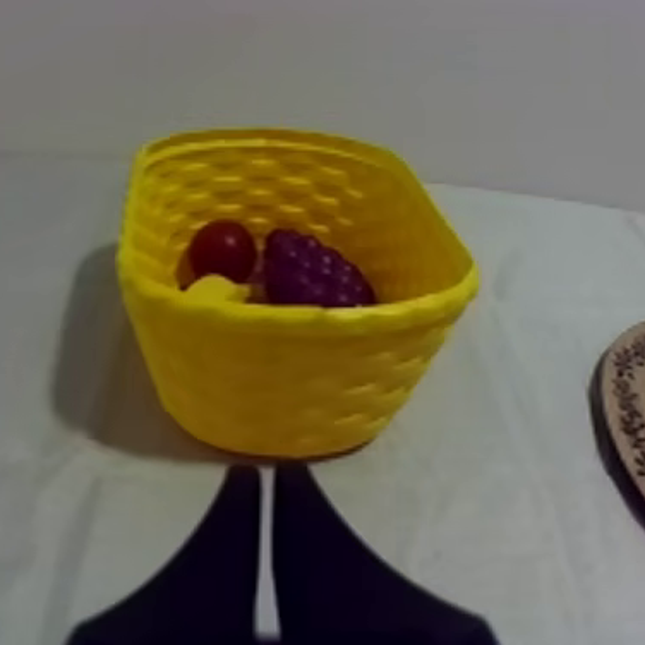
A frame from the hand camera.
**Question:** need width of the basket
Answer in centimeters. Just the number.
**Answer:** 17.6

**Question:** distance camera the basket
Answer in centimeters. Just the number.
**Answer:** 30.5

